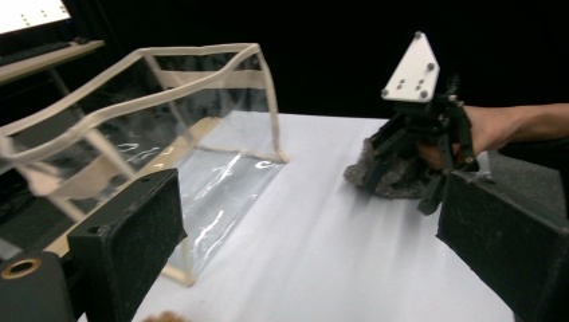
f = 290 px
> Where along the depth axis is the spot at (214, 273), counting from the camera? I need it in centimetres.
Roughly 34.2 cm
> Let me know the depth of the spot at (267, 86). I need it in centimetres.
Roughly 40.0 cm
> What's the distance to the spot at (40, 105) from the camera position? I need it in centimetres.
Roughly 167.2 cm
